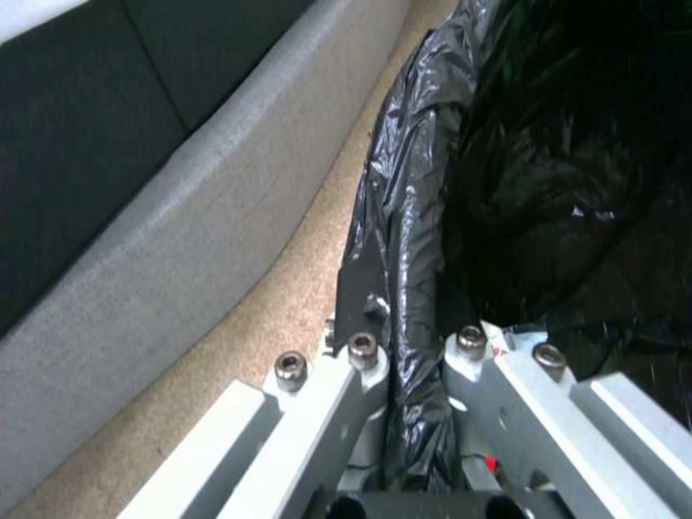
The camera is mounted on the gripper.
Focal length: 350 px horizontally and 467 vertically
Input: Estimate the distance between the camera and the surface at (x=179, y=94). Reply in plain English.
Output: Close to 334 mm.
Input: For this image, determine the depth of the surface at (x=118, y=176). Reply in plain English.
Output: About 310 mm.
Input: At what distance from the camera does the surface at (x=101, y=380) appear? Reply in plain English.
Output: The depth is 395 mm.
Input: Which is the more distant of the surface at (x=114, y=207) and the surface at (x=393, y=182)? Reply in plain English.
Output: Farther: the surface at (x=114, y=207)
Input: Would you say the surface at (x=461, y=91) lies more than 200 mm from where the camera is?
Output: no
